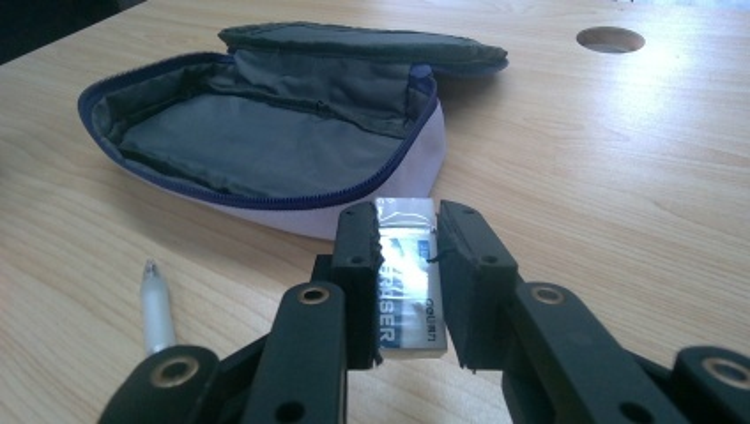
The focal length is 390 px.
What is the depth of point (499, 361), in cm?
7.8
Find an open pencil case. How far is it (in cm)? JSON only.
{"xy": [266, 133], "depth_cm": 25.6}
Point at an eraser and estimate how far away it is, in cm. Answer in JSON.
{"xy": [407, 281], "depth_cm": 9.2}
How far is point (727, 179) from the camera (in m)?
0.199
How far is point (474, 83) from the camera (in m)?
0.287
